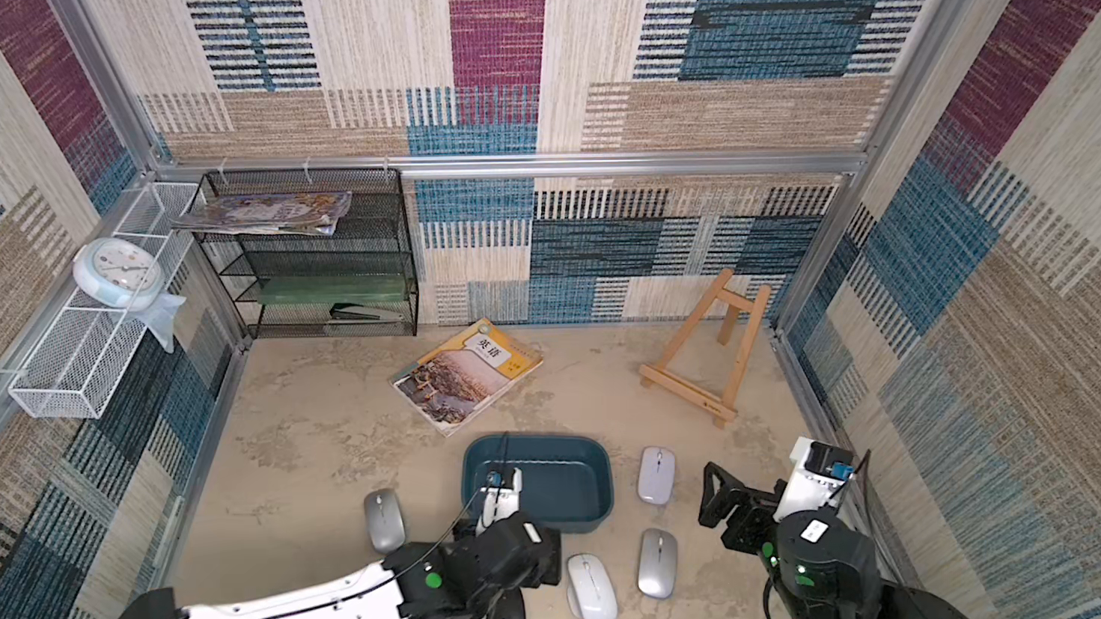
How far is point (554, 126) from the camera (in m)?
0.919
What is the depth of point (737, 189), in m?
1.024
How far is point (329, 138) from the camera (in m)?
0.922
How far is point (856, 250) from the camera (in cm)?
101.7
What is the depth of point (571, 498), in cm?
97.0
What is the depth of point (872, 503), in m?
0.993
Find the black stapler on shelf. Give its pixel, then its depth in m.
(340, 311), 1.108 m
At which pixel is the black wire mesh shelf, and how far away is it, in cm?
(357, 280), 113.8 cm
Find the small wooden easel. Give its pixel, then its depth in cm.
(674, 385), 106.5 cm
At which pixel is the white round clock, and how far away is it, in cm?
(126, 275), 76.6 cm
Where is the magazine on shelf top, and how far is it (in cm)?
(313, 212), 88.7 cm
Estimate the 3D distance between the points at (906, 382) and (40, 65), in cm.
131.9
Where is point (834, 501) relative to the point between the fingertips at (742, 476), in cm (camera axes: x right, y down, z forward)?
3.0, 0.2, -13.5
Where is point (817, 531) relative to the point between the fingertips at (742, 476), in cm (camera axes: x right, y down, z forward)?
-2.3, 1.5, -19.9
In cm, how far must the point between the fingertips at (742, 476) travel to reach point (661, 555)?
25.5
